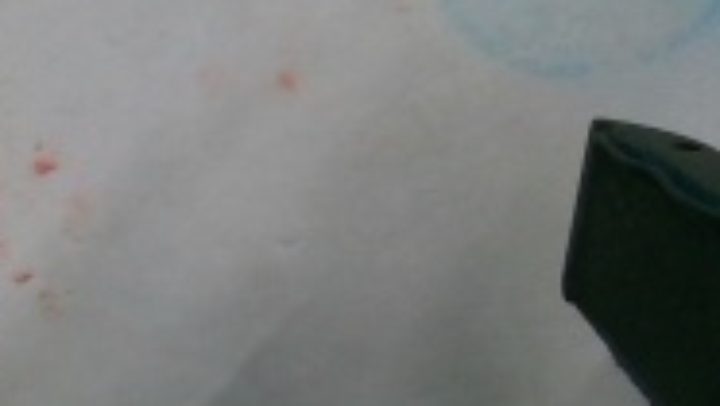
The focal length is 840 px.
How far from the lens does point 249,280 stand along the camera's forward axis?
0.432 feet

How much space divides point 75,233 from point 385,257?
0.174ft

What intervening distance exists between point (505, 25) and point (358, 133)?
0.101 ft

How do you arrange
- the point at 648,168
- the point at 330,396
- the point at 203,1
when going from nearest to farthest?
the point at 648,168 → the point at 330,396 → the point at 203,1

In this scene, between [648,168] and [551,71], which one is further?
[551,71]

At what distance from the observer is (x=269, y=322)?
128mm

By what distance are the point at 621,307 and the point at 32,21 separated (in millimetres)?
122

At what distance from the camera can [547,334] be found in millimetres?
123

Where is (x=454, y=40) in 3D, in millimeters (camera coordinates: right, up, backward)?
(15, 27, -146)

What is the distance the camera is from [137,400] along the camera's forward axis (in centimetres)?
12.5

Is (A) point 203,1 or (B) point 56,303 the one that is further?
(A) point 203,1

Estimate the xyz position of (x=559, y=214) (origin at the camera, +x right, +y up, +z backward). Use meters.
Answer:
(0.029, -0.002, -0.130)

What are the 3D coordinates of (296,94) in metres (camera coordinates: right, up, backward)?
(-0.011, 0.019, -0.145)

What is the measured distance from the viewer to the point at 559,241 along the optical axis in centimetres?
12.9

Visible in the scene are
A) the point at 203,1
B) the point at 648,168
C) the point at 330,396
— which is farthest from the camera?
the point at 203,1

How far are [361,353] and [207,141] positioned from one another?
4.6 centimetres

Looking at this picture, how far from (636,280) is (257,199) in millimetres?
63

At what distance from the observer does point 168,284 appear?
0.133 m

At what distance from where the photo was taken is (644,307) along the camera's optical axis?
97 mm

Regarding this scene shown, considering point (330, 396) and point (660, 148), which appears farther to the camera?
point (330, 396)

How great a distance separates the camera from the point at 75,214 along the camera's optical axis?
141mm

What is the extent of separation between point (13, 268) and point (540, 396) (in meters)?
0.087

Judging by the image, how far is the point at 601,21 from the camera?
14.4 cm
